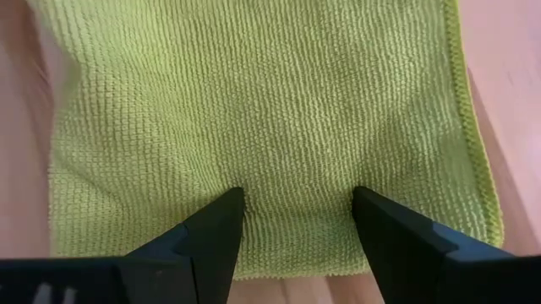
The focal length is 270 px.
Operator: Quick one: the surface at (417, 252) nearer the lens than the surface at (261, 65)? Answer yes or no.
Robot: yes
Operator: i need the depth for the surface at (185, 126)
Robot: 10.2cm
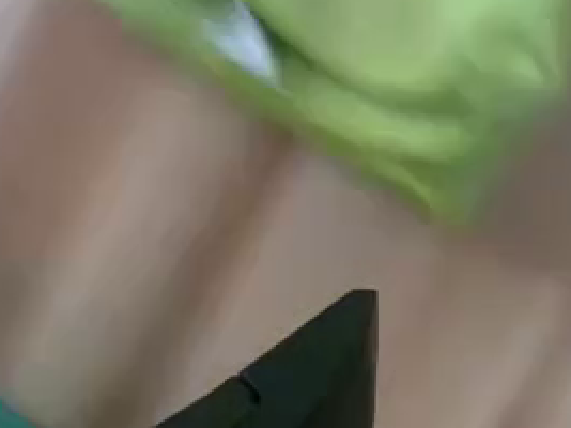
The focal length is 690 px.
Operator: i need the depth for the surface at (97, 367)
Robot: 21.5cm
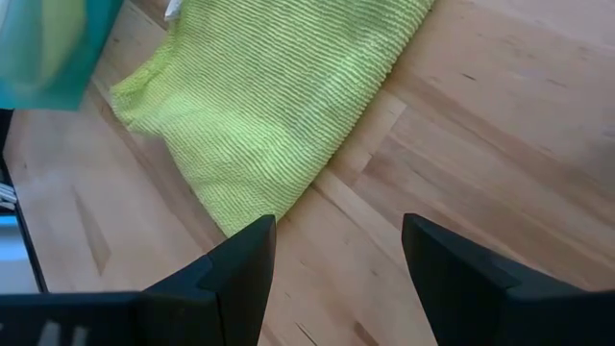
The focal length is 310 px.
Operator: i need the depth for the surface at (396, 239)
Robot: 12.8cm
